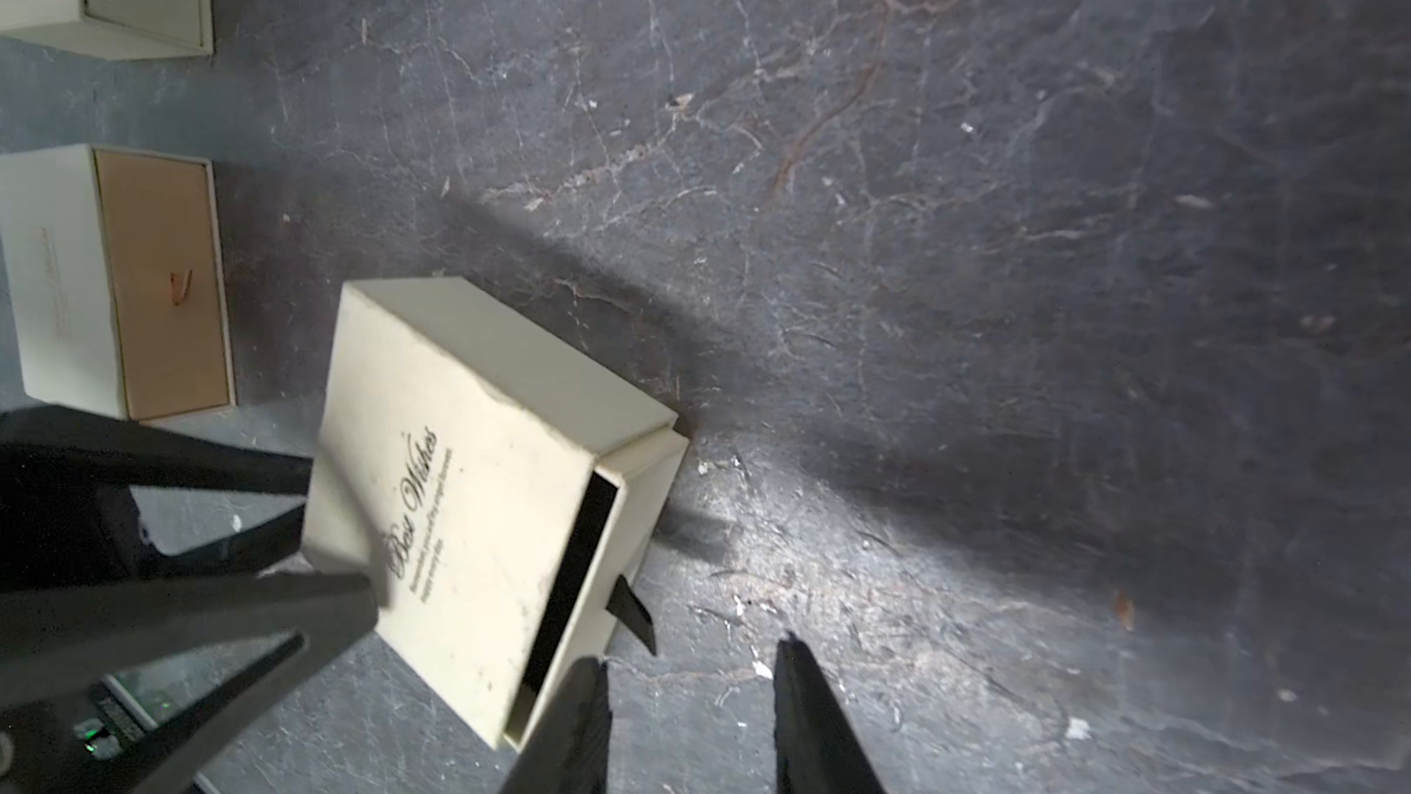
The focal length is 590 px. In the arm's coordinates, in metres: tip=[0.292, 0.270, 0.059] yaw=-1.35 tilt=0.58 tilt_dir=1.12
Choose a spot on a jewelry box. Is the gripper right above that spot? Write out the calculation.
Jewelry box: at (455, 497)
Going straight down, the gripper lands at: (779, 580)
Offset right in the picture ≈ -0.064 m
Offset up in the picture ≈ 0.020 m
Picture right, in the arm's axes = (cos(yaw), sin(yaw)) = (cos(-1.35), sin(-1.35)) = (0.219, -0.976)
Picture up, in the arm's axes = (-sin(yaw), cos(yaw)) = (0.976, 0.219)
Move = offset right * picture right + offset up * picture up = -0.064 * (0.219, -0.976) + 0.020 * (0.976, 0.219) = (0.006, 0.067) m
Target = tip + move = (0.292, 0.270) + (0.006, 0.067) = (0.298, 0.337) m
Length of the move = sqrt(0.006^2 + 0.067^2) = 0.067 m
Lined up (within 0.02 m)? 0.067 >= 0.02, so no
